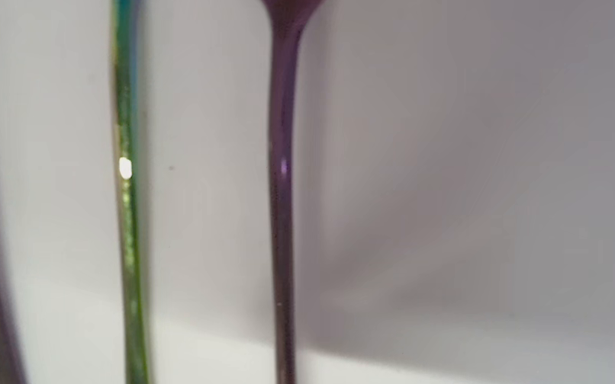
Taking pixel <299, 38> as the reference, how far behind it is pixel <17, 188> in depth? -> Approx. 22 mm
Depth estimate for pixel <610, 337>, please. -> Approx. 105 mm
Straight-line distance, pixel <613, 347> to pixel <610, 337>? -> Approx. 2 mm
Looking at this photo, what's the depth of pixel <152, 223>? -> Approx. 108 mm
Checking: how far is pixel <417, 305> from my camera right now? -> Approx. 108 mm
